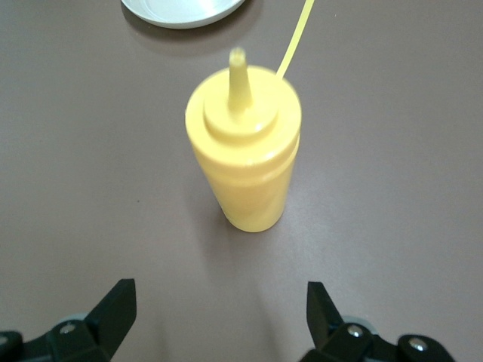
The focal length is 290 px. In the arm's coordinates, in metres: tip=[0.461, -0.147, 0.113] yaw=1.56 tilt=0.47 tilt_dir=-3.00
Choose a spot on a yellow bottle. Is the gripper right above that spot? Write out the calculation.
Yellow bottle: pixel (244, 112)
Where the gripper would land: (241, 288)
Offset right in the image: about 0.017 m
Offset up in the image: about 0.078 m
Image right, in the arm's axes = (cos(yaw), sin(yaw)) = (cos(1.56), sin(1.56)) = (0.011, 1.000)
Image up, in the arm's axes = (-sin(yaw), cos(yaw)) = (-1.000, 0.011)
Move = offset right * image right + offset up * image up = 0.017 * (0.011, 1.000) + 0.078 * (-1.000, 0.011) = (-0.078, 0.018) m
Goal = tip + move = (0.461, -0.147) + (-0.078, 0.018) = (0.383, -0.129) m
Distance to move = sqrt((-0.078)^2 + 0.018^2) = 0.080 m
Lined up (within 0.02 m)? 0.080 >= 0.02, so no
